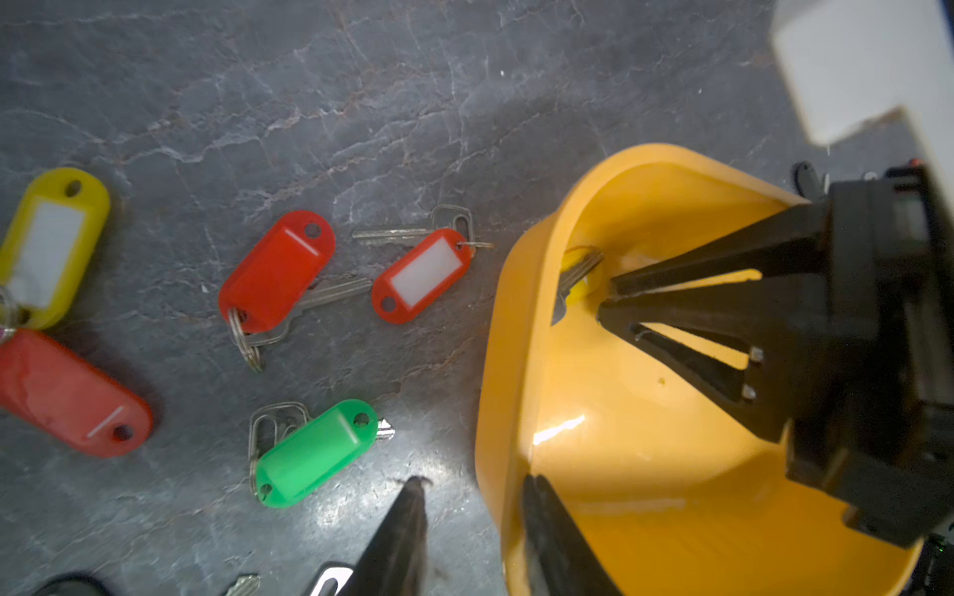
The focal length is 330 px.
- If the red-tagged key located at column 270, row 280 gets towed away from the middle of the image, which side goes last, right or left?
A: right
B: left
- A
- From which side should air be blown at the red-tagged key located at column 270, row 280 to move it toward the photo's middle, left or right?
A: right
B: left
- B
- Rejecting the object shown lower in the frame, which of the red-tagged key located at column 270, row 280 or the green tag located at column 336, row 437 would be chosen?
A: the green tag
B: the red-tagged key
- B
